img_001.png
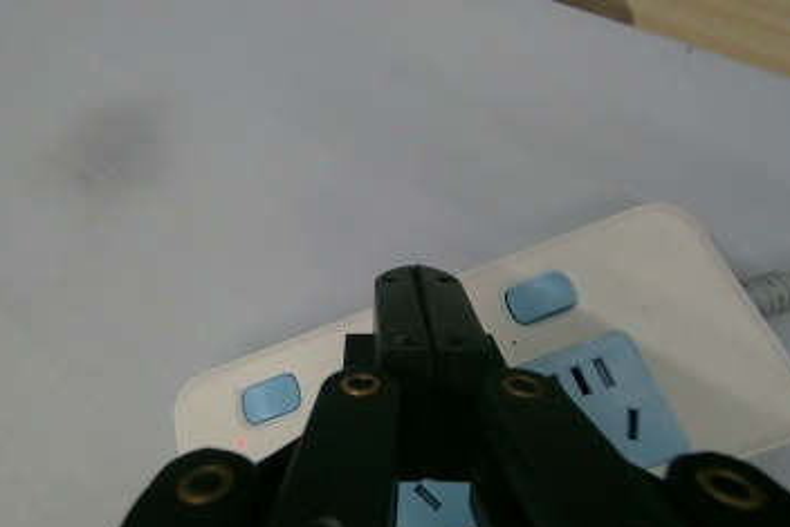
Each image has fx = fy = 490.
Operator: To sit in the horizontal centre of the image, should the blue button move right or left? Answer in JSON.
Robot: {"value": "right"}
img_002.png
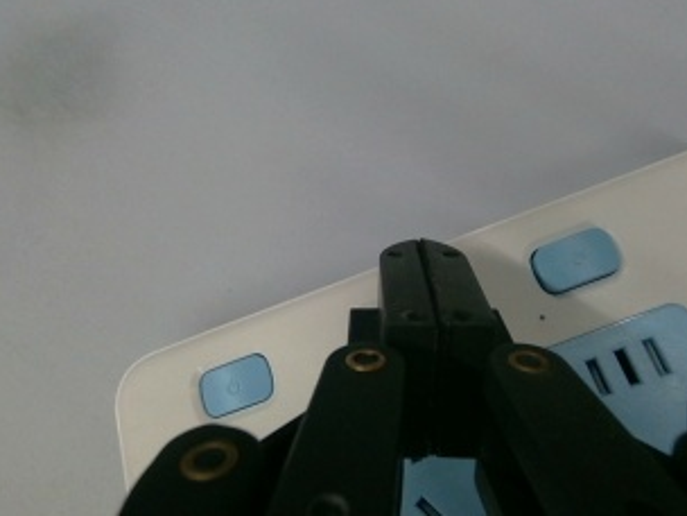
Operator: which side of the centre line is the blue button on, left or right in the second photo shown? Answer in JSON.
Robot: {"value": "left"}
